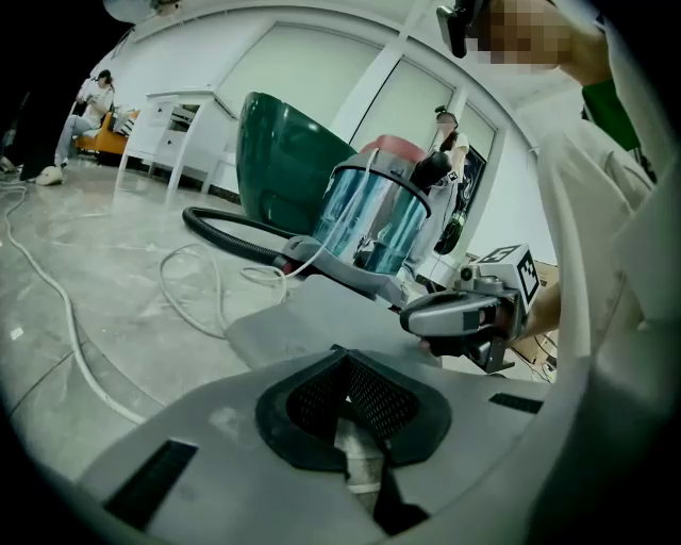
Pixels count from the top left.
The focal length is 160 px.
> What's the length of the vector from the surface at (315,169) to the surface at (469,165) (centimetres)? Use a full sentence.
Going straight from the surface at (315,169) to the surface at (469,165) covers 214.4 cm.
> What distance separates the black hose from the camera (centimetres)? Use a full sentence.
The estimated depth of the black hose from the camera is 33.9 cm.
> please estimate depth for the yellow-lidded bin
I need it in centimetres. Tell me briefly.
The camera can't see the yellow-lidded bin from here.
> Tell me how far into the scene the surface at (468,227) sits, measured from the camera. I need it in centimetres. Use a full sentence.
The distance from the camera to the surface at (468,227) comes out to 159.4 cm.
